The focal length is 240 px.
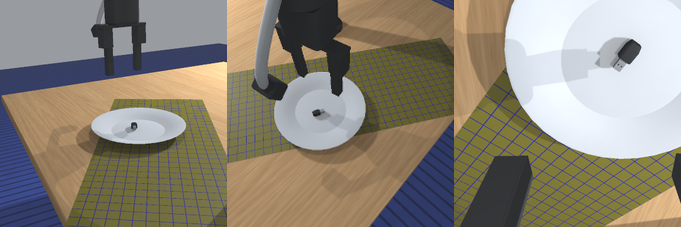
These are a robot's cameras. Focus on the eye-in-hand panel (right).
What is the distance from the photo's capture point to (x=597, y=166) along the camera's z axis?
0.332 metres

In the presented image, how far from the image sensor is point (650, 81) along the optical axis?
0.243 m

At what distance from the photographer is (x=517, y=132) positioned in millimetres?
309

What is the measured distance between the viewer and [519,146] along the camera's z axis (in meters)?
0.323

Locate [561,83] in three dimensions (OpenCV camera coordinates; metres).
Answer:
(-0.006, -0.032, 0.254)

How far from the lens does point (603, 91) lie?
256mm

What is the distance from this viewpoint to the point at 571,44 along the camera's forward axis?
0.754 ft

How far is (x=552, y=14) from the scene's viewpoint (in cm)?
20.9

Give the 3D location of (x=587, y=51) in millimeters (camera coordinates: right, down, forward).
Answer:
(19, -61, 232)

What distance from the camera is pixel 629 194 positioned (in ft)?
1.185

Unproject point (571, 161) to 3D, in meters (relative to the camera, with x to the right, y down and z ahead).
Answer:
(0.006, 0.066, 0.331)

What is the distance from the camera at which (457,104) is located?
293 millimetres
